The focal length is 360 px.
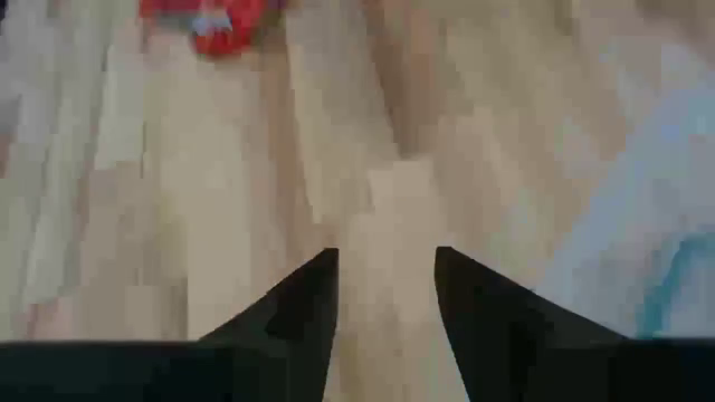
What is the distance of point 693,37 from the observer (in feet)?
0.86

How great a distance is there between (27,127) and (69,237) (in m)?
0.15

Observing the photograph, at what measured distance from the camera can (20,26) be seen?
41.3 cm

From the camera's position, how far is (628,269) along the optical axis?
0.694 ft

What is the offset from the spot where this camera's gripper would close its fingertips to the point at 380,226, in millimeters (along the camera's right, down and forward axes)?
(6, -2, 140)

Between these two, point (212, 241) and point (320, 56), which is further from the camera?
point (320, 56)

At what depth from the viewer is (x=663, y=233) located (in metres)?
0.22

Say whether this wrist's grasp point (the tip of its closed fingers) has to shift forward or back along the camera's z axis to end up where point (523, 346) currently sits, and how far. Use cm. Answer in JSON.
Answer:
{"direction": "back", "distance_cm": 4.9}

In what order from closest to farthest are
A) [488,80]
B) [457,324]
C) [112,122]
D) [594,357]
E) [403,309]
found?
[594,357] < [457,324] < [403,309] < [488,80] < [112,122]

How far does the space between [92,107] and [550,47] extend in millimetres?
413

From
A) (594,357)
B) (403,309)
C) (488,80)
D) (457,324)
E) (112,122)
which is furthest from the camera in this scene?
(112,122)

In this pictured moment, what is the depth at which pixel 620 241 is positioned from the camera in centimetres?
21.8

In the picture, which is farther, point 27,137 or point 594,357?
point 27,137

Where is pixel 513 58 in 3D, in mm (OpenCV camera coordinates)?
(123, -113, 282)

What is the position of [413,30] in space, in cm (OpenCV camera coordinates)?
(4.9, -14.9, 31.0)

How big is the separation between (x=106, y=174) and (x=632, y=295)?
0.40 meters

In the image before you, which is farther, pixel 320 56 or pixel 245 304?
pixel 320 56

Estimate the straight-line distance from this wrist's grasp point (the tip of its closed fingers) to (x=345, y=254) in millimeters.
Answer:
138

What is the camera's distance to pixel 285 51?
32.6 cm

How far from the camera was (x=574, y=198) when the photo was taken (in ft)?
0.77

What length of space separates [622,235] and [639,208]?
0.071ft

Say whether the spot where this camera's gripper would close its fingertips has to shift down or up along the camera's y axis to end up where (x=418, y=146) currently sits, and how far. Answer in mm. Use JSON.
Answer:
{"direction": "up", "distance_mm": 60}

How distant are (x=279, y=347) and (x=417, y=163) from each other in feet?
0.73

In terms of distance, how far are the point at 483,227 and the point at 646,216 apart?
98mm

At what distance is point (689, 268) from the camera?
0.677 ft

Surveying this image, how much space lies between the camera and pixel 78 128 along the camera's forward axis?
1.100 ft

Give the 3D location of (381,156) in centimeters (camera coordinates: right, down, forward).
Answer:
(1.8, -3.4, 26.9)
